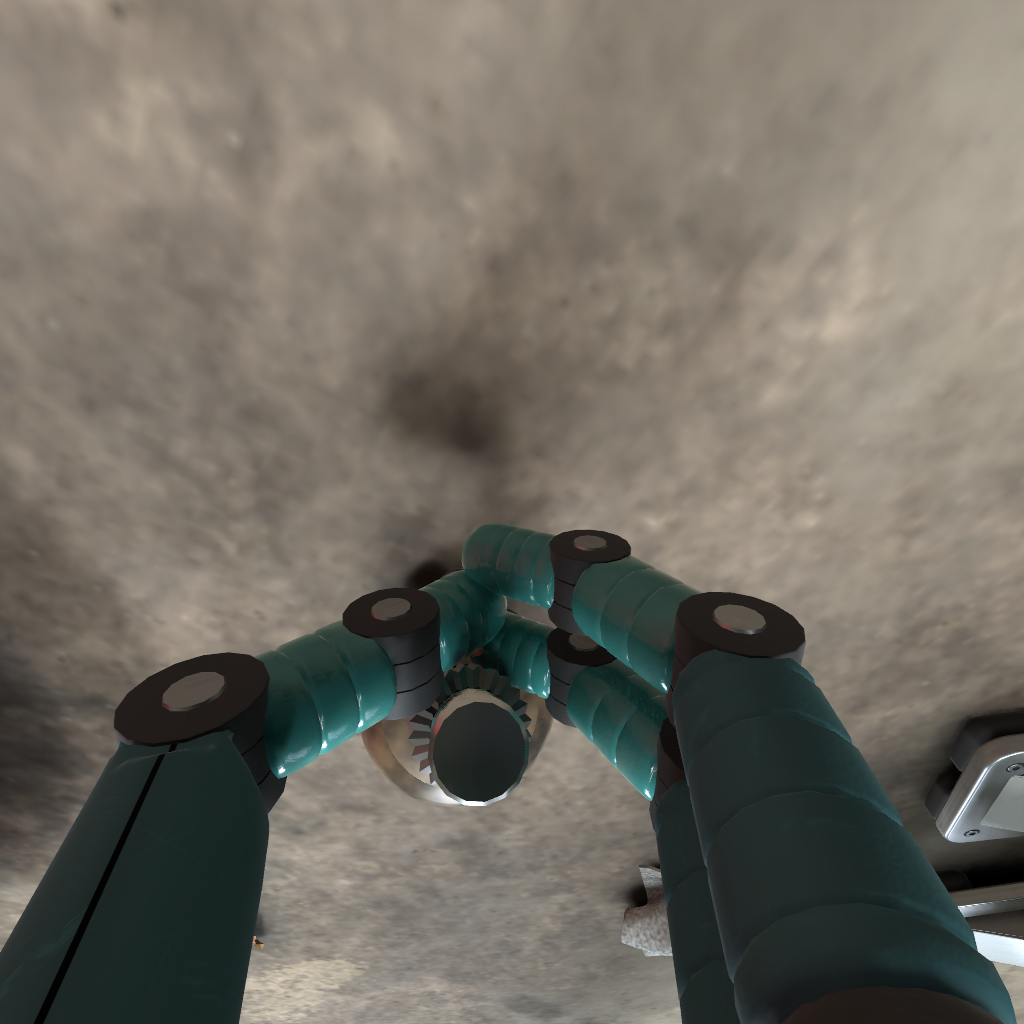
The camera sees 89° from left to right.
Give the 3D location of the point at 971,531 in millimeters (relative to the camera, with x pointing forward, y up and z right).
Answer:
(207, -8, 182)

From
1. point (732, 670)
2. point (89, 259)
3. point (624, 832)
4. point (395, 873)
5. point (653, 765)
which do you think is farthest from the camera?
point (395, 873)

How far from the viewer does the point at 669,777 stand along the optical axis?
8.2 centimetres

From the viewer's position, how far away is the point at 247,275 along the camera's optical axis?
0.485 feet

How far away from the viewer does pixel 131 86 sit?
0.124 m

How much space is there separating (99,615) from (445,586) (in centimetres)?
19.7

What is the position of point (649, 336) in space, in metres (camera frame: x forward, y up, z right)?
(0.161, 0.054, 0.042)

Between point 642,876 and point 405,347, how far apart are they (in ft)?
1.316

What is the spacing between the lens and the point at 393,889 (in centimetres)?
38.1

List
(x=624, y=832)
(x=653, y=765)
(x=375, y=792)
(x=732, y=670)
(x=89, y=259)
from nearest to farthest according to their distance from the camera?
(x=732, y=670)
(x=653, y=765)
(x=89, y=259)
(x=375, y=792)
(x=624, y=832)

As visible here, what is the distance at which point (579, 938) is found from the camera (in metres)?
0.446

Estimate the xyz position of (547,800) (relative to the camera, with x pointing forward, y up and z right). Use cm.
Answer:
(31.5, -17.4, 2.1)

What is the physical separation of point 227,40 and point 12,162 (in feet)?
0.214

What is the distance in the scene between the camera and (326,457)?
0.594 ft

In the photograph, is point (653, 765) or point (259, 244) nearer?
point (653, 765)

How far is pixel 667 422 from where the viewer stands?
0.177 m

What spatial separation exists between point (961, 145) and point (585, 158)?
3.84 inches

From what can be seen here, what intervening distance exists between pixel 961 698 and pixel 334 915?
0.449 m

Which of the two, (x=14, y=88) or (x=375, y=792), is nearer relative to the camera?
(x=14, y=88)

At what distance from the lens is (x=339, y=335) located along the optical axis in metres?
0.158

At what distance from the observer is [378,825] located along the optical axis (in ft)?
1.073

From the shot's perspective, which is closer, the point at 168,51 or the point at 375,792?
the point at 168,51

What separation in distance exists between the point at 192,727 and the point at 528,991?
645 mm
